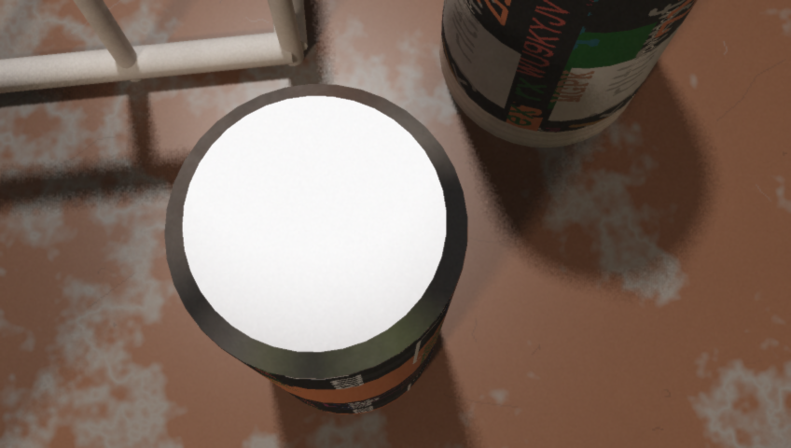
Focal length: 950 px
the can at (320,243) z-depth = 16 cm.
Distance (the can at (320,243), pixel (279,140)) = 2 cm.
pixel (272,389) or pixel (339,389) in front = Pixel (339,389).
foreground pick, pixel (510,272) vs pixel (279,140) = Pixel (279,140).
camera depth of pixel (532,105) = 27 cm.
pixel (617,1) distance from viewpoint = 21 cm.
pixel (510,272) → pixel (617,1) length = 11 cm.
